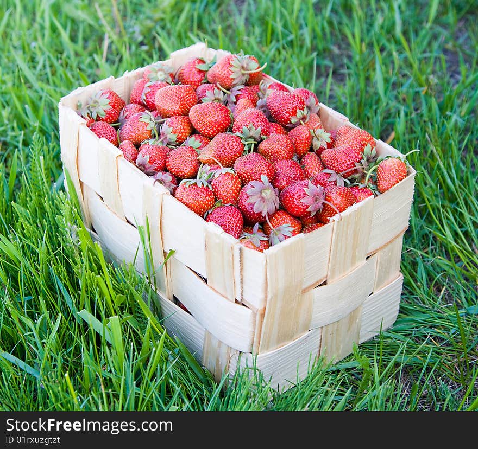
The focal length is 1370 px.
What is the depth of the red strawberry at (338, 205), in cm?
98.4
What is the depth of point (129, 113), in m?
1.086
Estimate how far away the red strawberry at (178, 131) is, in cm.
105.1
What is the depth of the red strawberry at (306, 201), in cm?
97.7
